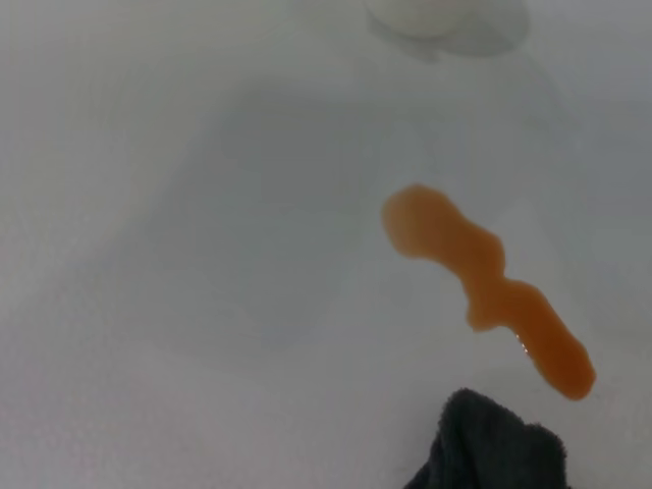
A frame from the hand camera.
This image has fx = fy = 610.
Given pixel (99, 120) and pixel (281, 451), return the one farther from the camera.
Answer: pixel (99, 120)
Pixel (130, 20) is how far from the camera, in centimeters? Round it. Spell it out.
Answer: twenty-six centimetres
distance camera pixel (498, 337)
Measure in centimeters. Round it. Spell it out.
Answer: twenty-three centimetres
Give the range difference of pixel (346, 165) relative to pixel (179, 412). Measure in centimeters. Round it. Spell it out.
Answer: six centimetres
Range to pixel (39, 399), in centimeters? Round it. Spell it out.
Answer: nineteen centimetres
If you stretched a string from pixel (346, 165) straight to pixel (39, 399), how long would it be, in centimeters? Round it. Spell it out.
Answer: fourteen centimetres
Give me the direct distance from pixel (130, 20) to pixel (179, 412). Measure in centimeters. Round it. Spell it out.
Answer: seventeen centimetres
